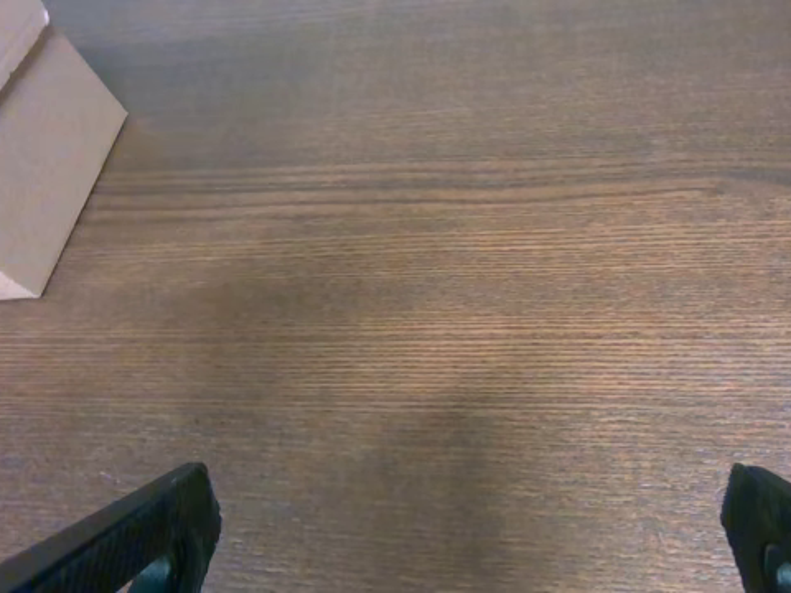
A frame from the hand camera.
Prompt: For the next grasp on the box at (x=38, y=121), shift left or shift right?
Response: Going by the photo, left.

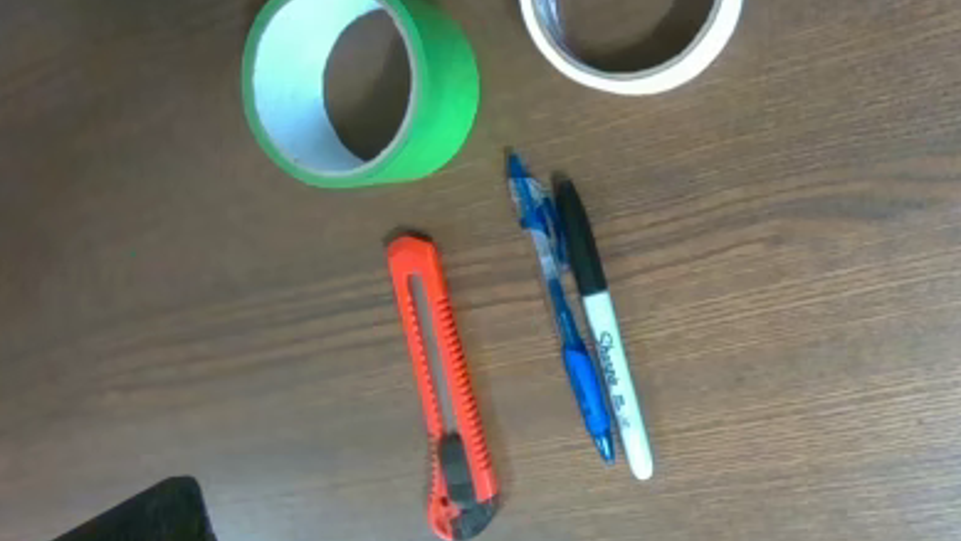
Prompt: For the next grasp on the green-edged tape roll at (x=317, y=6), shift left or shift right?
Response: Going by the photo, left.

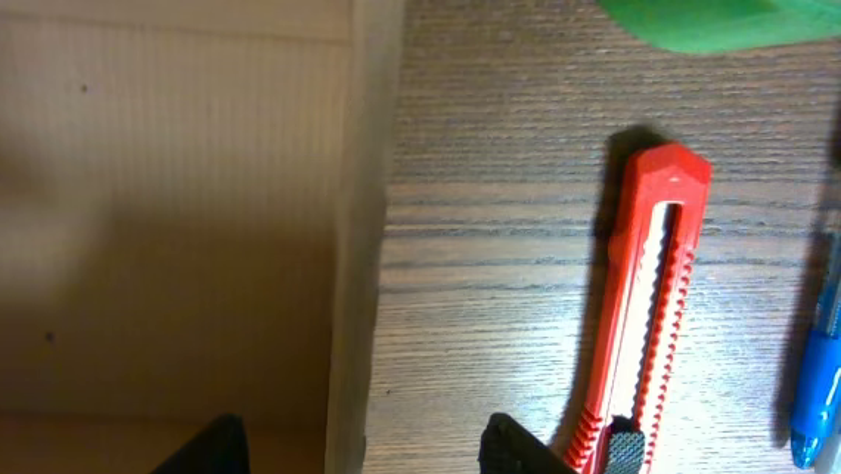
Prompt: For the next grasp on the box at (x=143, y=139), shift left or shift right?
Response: Going by the photo, left.

